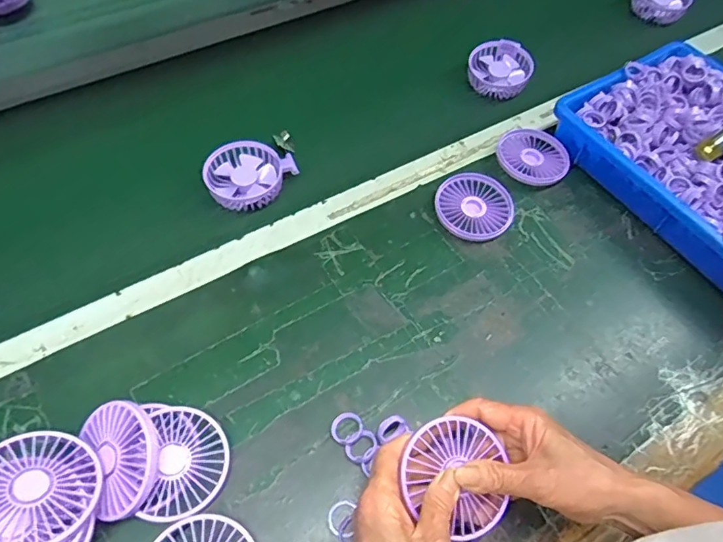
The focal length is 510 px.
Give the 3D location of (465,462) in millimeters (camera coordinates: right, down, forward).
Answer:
(79, 146, 389)

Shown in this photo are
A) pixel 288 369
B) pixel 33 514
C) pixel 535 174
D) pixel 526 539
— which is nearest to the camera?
pixel 33 514

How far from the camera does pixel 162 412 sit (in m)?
0.44

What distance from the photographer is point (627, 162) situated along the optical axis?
563mm

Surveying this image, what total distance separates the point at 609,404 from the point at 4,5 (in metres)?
0.98

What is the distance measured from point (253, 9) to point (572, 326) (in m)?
0.65

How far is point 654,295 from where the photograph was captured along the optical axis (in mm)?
547

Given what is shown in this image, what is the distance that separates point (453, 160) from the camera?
2.085 feet

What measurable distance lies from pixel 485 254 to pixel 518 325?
88 mm

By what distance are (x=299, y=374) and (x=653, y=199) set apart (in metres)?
0.42

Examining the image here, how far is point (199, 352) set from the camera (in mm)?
489

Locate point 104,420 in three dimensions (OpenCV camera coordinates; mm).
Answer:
(-204, 119, 413)

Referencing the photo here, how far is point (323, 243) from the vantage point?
0.56m

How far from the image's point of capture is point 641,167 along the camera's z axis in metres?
0.56

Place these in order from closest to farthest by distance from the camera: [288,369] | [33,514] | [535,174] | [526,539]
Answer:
[33,514], [526,539], [288,369], [535,174]

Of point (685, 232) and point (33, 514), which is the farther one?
point (685, 232)

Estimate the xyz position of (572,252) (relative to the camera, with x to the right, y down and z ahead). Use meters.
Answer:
(0.235, -0.021, 0.567)

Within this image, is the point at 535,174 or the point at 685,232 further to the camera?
the point at 535,174

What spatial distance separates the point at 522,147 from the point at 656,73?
19.7 cm

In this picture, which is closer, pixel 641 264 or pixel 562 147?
pixel 641 264

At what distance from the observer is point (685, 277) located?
1.841 feet

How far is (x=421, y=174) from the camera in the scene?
621 mm

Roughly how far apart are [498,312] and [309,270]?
0.20m
